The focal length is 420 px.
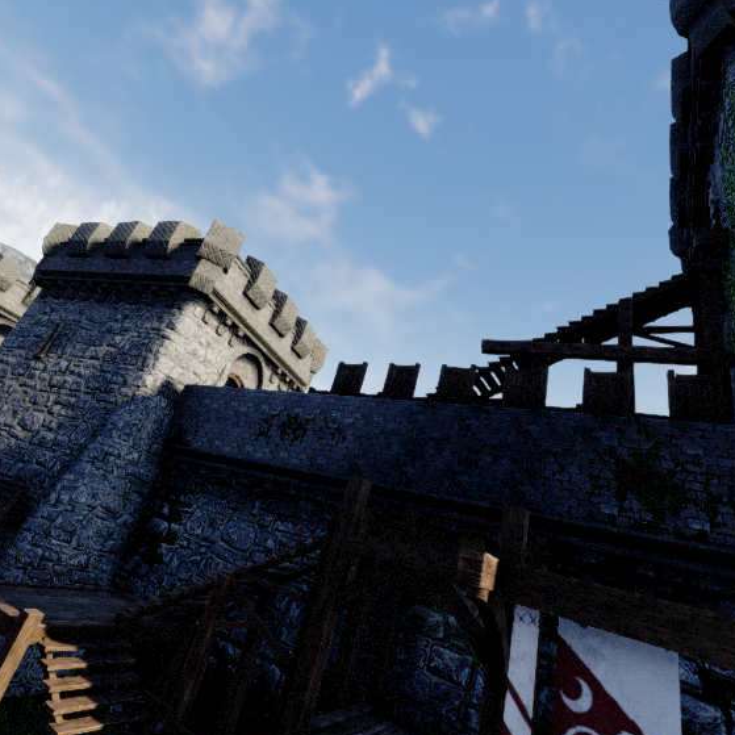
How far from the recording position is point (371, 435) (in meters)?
12.3

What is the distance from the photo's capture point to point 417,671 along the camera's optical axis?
957 centimetres

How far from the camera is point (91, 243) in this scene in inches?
788

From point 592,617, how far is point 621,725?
975mm

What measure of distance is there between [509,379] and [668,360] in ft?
13.4

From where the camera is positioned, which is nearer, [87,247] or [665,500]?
[665,500]

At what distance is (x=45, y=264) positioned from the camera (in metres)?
20.9

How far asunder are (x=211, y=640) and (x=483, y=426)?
25.0 ft

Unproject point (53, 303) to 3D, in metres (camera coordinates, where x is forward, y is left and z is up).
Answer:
(20.02, 14.83, 3.08)

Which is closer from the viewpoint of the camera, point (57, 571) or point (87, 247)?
point (57, 571)

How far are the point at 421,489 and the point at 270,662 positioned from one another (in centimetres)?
589

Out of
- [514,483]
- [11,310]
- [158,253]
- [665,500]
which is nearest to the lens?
[665,500]

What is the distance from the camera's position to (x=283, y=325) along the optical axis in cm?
2197

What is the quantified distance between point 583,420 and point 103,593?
1345cm

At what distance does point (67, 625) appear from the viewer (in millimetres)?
8558

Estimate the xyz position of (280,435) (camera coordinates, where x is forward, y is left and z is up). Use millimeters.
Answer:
(13879, 2819, -2211)

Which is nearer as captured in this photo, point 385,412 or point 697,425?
point 697,425

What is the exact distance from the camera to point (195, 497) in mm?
14936

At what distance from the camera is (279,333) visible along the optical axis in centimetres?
2213

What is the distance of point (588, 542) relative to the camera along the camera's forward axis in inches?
350

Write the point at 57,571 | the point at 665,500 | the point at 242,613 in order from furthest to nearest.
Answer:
the point at 57,571
the point at 242,613
the point at 665,500

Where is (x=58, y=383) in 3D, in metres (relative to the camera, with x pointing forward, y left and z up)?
(17.29, 12.51, -0.61)

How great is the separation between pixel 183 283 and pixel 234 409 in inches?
238
